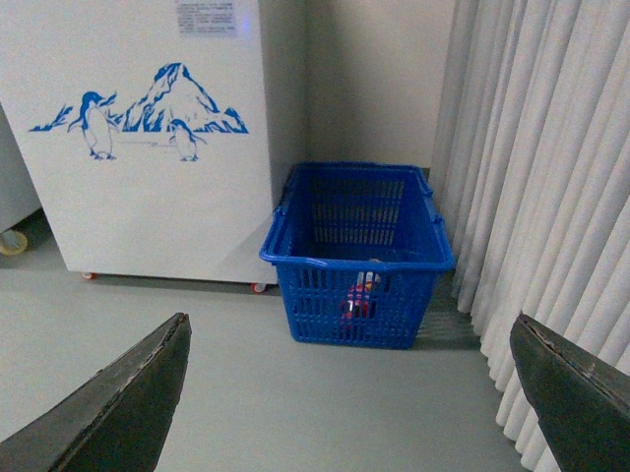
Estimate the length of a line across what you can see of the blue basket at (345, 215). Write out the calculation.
Actual size: about 33.5 cm
Edge pixels: (263, 247), (453, 260)
Size in the image = sqrt((453 - 263)^2 + (260 - 247)^2) = 190 px
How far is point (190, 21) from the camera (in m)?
0.631
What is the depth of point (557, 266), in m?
0.512
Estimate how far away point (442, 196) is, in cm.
100.9
